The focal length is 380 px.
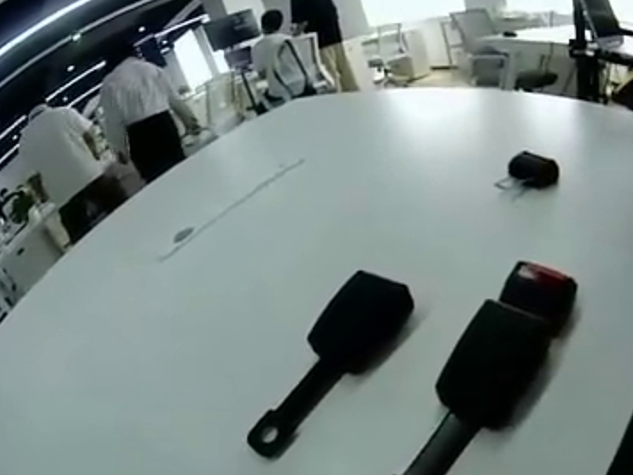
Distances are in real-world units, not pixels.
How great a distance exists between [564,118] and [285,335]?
573 mm

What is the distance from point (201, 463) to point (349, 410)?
122 mm

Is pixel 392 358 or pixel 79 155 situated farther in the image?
pixel 79 155

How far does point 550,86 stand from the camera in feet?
6.370

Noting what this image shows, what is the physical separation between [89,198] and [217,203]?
7.913 feet

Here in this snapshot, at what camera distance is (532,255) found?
0.293 m

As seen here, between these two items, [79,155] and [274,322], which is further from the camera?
[79,155]

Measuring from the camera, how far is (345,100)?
0.972 metres

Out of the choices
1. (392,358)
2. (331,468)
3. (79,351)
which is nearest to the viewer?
(331,468)

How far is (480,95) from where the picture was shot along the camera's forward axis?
0.719 metres

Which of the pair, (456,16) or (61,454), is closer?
(61,454)

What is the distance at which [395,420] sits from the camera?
0.707 ft

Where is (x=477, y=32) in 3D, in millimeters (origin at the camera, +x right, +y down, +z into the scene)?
(1201, -1748, 2563)

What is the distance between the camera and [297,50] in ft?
9.211

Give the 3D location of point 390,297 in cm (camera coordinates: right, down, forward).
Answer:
(5.4, 4.4, 26.9)

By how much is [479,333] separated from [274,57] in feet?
9.900

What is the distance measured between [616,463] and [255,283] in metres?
0.363

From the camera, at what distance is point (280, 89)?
113.47 inches

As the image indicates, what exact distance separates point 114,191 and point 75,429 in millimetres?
2629

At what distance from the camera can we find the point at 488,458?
6.78 inches

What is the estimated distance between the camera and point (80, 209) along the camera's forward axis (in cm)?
243.9

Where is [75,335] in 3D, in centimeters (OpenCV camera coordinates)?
(-37.5, 12.4, 48.1)

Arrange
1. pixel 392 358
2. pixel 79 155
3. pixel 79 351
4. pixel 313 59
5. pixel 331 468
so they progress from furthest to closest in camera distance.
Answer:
pixel 313 59 > pixel 79 155 > pixel 79 351 > pixel 392 358 > pixel 331 468
